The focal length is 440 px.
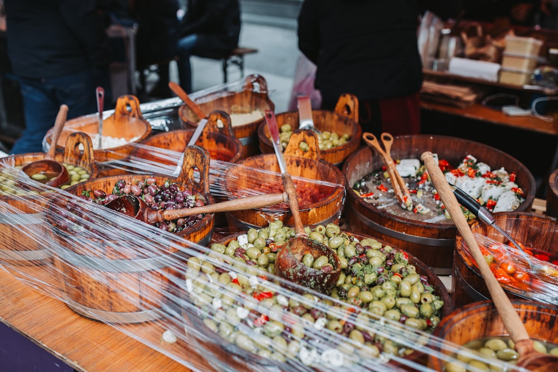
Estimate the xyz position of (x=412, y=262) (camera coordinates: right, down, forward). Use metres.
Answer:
(0.51, 0.29, 1.67)

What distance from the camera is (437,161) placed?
2.59 m

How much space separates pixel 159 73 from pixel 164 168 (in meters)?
6.05

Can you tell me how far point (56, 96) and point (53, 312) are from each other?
312cm

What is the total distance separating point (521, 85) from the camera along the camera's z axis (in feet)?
14.9

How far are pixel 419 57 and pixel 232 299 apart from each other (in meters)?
2.75

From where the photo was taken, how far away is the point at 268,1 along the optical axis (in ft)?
47.2

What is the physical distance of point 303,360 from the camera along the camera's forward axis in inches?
49.3

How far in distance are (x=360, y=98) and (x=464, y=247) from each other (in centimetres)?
194

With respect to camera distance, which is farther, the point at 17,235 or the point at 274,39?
the point at 274,39

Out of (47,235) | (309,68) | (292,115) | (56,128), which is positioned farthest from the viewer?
(309,68)

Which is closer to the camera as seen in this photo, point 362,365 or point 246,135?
point 362,365

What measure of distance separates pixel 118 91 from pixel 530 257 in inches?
247

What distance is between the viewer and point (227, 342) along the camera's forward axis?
1.30m

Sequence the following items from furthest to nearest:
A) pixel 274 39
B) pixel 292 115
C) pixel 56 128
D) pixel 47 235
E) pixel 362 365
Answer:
pixel 274 39 > pixel 292 115 > pixel 56 128 > pixel 47 235 > pixel 362 365

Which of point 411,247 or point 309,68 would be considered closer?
point 411,247

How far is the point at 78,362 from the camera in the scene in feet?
5.05

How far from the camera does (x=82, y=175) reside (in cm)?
218

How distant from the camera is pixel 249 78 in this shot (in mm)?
3232

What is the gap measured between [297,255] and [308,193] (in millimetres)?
688

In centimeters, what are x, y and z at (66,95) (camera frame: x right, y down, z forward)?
(-203, -87, 422)

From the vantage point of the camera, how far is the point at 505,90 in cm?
503

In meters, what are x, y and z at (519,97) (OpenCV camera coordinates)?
(2.69, -0.99, 4.93)
